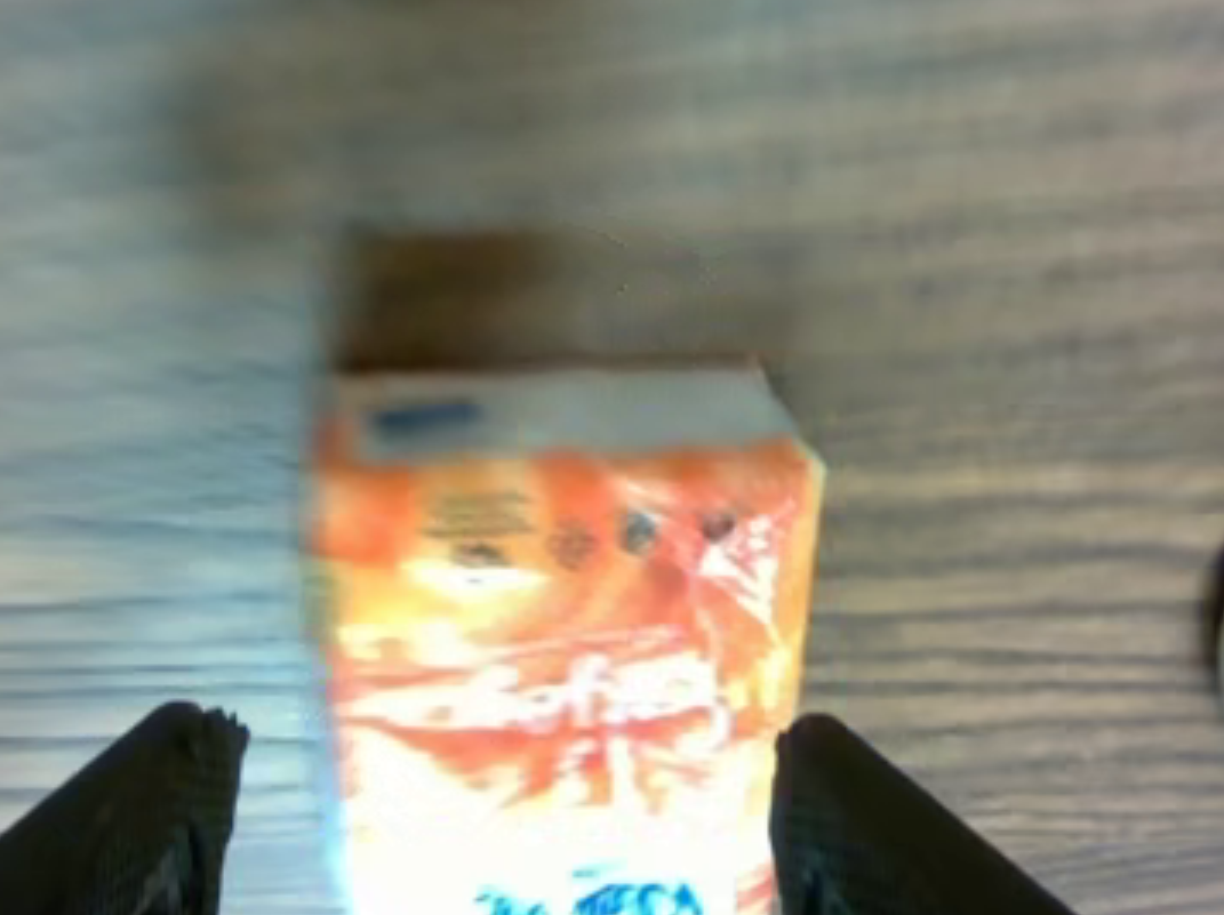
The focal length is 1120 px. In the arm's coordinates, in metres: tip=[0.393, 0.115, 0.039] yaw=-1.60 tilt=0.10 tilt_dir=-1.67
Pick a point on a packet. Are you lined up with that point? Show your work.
Packet: pixel (560, 536)
Where the gripper would land: (489, 634)
Offset right in the image ≈ 0.007 m
Offset up in the image ≈ 0.009 m
Image right, in the arm's axes = (cos(yaw), sin(yaw)) = (cos(-1.60), sin(-1.60)) = (-0.029, -1.000)
Image up, in the arm's axes = (-sin(yaw), cos(yaw)) = (1.000, -0.029)
Move = offset right × image right + offset up × image up = 0.007 × (-0.029, -1.000) + 0.009 × (1.000, -0.029) = (0.009, -0.007) m
Target = tip + move = (0.393, 0.115) + (0.009, -0.007) = (0.402, 0.108) m
Length of the move = √(0.009² + (-0.007)²) = 0.011 m
Lined up (within 0.02 m)? 0.011 < 0.02, so yes
